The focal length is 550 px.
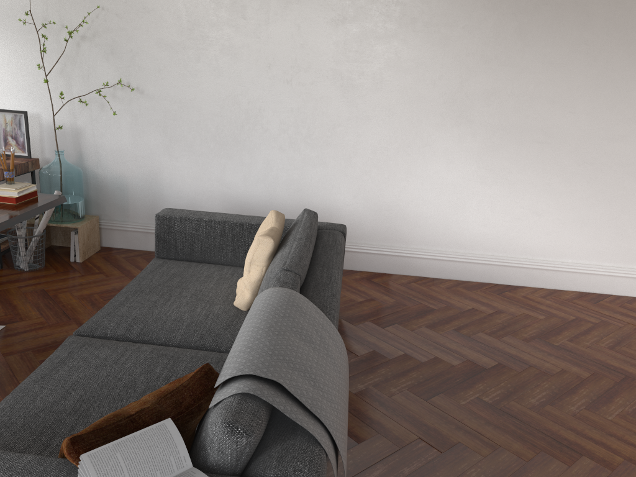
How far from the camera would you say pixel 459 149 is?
435 cm

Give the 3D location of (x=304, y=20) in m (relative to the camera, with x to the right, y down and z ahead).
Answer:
(-0.10, -1.73, 4.14)

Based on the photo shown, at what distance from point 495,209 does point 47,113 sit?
3736 millimetres

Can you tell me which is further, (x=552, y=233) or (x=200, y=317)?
(x=552, y=233)

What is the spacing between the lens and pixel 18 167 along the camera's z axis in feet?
13.8

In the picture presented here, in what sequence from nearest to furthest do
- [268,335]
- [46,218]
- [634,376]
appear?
[268,335]
[634,376]
[46,218]

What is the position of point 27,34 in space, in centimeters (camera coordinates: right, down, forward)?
(-227, -169, 431)

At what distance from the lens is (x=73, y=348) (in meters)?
2.39

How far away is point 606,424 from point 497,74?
8.53 feet

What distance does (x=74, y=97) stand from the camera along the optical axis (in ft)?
14.5

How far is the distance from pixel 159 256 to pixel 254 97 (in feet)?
5.03

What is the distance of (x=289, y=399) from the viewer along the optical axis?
154 cm

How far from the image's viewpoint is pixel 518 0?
13.1 feet

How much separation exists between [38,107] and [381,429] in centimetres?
376

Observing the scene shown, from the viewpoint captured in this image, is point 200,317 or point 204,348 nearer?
point 204,348

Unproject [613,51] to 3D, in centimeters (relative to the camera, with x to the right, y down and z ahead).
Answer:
(217, -147, 405)

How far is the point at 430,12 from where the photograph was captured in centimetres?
406

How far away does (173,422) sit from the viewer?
4.81 ft

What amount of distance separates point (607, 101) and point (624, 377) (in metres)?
2.11

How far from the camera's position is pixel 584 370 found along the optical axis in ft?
10.9

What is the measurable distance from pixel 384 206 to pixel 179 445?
3.41 meters

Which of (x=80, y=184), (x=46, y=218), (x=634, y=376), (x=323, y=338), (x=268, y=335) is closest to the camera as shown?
(x=268, y=335)

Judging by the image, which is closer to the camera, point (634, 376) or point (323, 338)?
point (323, 338)
